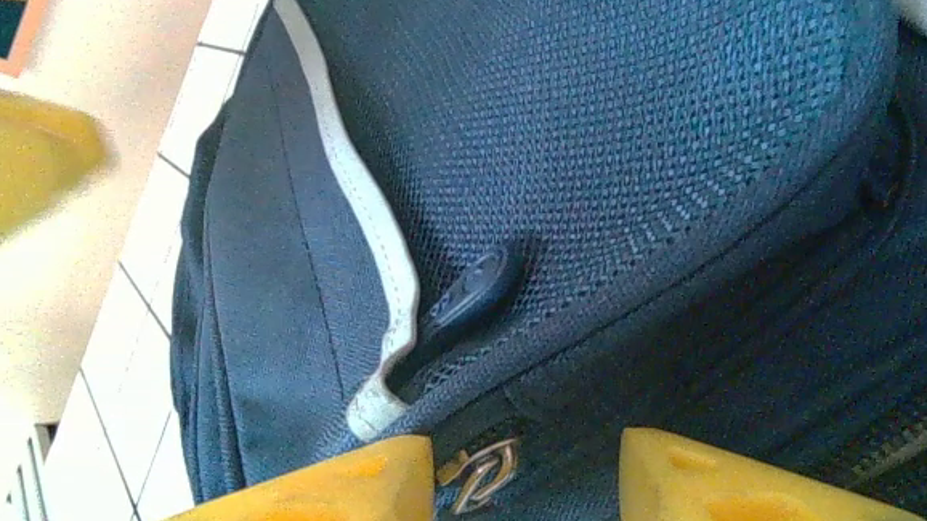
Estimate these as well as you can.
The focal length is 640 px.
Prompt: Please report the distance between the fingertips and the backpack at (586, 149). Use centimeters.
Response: 5.2 centimetres

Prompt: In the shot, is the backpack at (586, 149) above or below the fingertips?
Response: above

